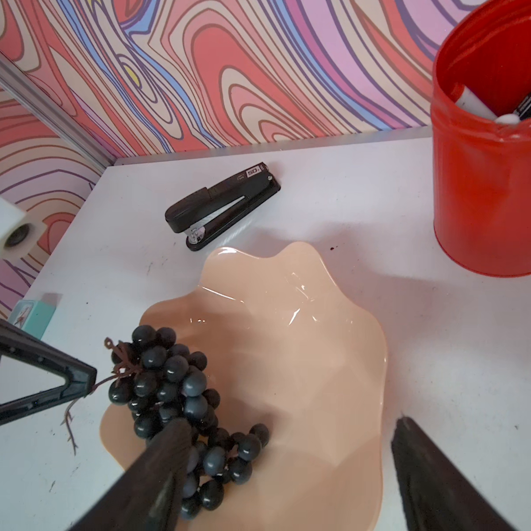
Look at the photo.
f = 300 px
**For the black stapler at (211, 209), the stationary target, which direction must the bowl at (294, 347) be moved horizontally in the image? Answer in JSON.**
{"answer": "left"}

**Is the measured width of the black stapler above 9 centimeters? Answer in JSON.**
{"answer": false}

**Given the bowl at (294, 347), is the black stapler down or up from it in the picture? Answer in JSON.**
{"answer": "up"}

